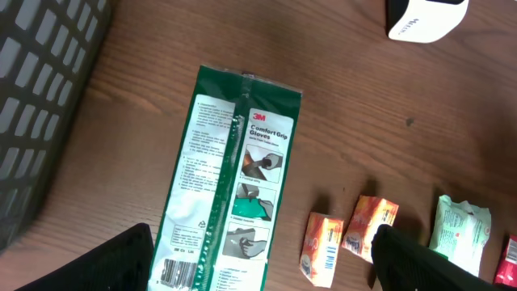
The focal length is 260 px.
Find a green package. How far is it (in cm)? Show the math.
Location: (214, 241)
Edges: (173, 177), (281, 198)
Apparent span = sqrt((281 - 173)**2 + (198 - 177)**2) = 110 px
Actual span ~ 13.5 cm
Depth = focal length * actual span / apparent span = 260 * 13.5 / 110 = 31.9 cm
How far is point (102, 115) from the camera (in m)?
0.312
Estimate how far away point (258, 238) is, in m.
0.317
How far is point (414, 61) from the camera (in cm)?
40.0
